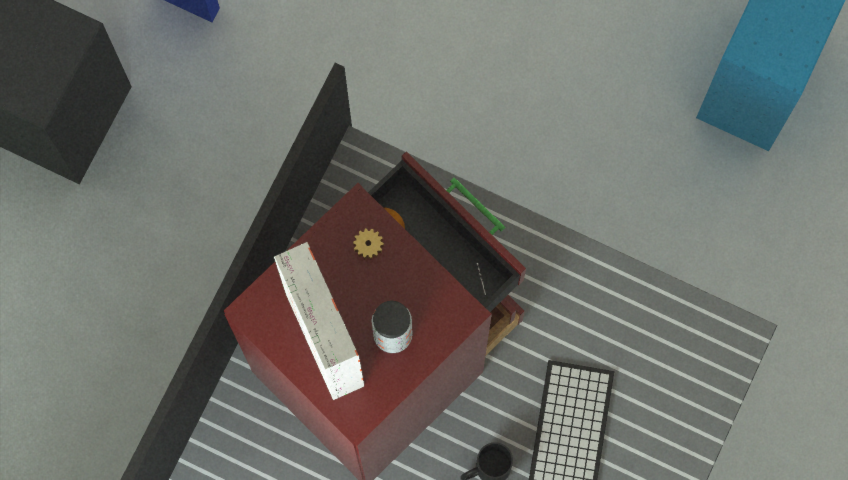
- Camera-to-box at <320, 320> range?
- 3.34 m
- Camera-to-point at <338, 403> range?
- 3.62 m
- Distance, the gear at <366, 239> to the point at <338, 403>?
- 0.28 m
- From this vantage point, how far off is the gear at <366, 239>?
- 3.66 m
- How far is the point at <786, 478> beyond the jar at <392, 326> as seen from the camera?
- 1.42 m
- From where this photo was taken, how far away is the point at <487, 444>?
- 4.10 m
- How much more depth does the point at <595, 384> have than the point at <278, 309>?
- 0.56 m
